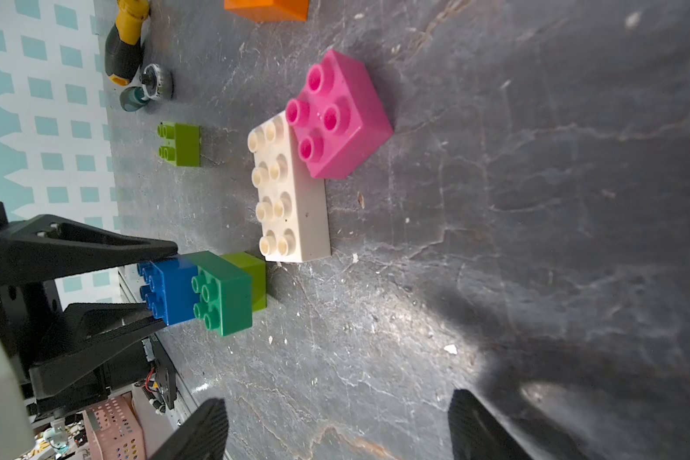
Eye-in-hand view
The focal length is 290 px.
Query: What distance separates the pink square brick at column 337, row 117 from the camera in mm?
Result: 104mm
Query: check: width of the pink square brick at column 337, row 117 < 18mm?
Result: no
